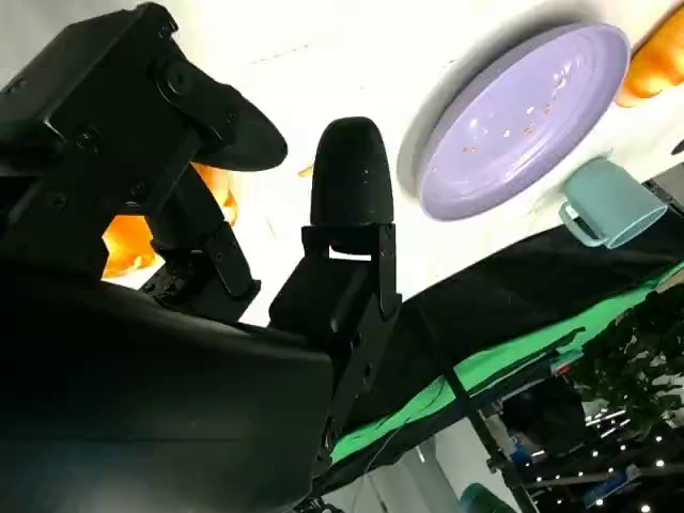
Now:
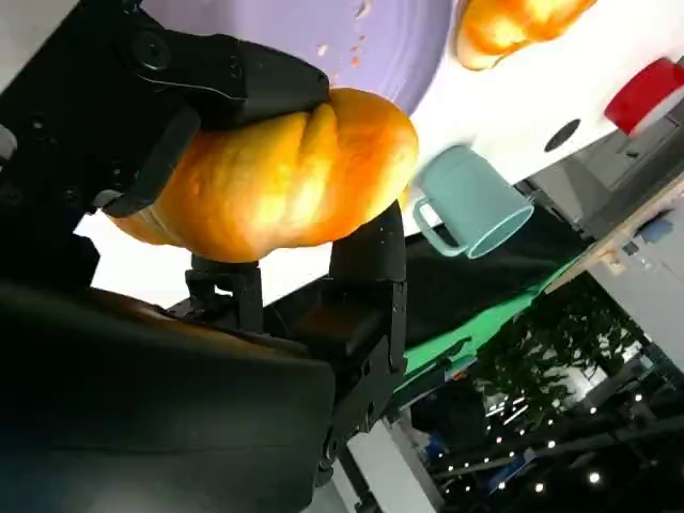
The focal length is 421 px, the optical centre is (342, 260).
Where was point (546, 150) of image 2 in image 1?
[673, 153]
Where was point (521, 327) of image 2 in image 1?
[624, 330]
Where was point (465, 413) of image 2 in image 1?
[562, 416]
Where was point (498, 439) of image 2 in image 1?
[594, 453]
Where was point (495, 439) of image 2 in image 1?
[590, 453]
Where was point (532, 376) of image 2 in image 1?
[638, 384]
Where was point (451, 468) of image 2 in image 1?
[540, 479]
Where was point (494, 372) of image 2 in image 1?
[593, 376]
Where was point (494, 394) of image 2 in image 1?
[593, 400]
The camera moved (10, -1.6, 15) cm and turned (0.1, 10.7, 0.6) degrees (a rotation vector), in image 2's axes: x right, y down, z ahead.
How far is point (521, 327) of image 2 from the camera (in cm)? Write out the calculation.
Same point in image 1: (624, 330)
Lens distortion: small
Corrected for the turn = (624, 330) rotated by (-0.1, -10.7, -0.6) degrees = (522, 322)
Shift in y = 322 − 327 = -5 px, too small to triangulate
Estimated depth ≈ 364.6 cm
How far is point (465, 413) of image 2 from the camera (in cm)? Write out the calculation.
Same point in image 1: (562, 416)
Lens distortion: small
Corrected for the turn = (562, 416) rotated by (-0.1, -10.7, -0.6) degrees = (471, 403)
Shift in y = 403 − 413 = -10 px
Pixels from centre = 403 − 260 = 143 px
Depth = (focal length × move down − pixels from centre × move ahead) ÷ shift = (421 × (-1.6) − 143 × 15) ÷ (-10) = (-673.6 − 2145) ÷ (-10) = -2818.6 ÷ (-10) = 281.9 cm
